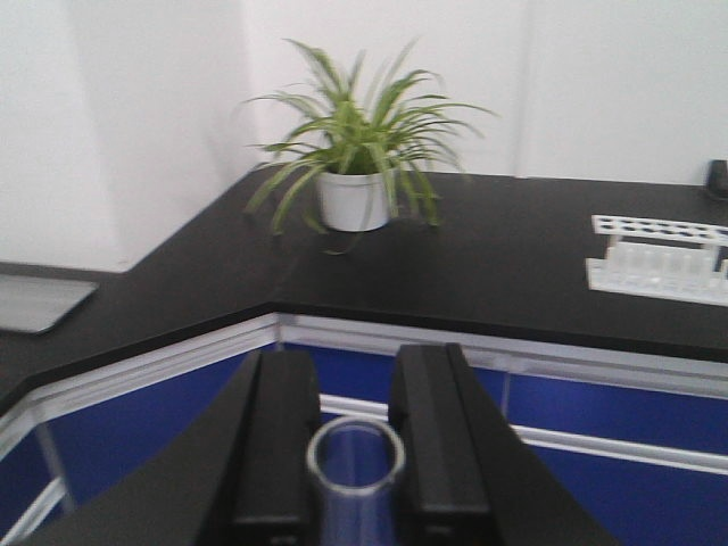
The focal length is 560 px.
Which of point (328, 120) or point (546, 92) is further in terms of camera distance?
point (546, 92)

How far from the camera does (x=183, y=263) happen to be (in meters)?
1.045

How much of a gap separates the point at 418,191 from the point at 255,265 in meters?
0.504

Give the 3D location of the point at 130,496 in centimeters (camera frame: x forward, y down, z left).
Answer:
(7.2, 3.1, 2.8)

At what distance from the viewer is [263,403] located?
0.326 ft

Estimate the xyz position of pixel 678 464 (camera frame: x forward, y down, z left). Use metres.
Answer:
(0.898, 0.342, -0.518)

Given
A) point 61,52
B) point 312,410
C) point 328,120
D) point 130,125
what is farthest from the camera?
point 328,120

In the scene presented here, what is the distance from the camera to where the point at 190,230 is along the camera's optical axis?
1.184m

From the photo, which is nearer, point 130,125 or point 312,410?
point 312,410

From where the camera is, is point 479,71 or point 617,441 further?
point 479,71

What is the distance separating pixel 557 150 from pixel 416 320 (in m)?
0.792

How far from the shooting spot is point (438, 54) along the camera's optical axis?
140.2 centimetres

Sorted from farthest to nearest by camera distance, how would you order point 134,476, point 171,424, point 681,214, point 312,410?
1. point 681,214
2. point 171,424
3. point 312,410
4. point 134,476

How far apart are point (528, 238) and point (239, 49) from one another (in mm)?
876

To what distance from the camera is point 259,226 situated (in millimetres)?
1192

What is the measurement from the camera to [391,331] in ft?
2.960

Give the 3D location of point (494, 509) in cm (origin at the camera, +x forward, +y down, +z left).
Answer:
(7.2, 3.3, -1.8)

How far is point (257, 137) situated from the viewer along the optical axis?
5.263 ft

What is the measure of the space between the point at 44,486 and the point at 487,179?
1146 millimetres

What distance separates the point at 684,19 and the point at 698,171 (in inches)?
14.24

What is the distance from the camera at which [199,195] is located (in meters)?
1.274

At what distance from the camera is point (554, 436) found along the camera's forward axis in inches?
36.76

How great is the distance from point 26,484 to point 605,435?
0.881 m
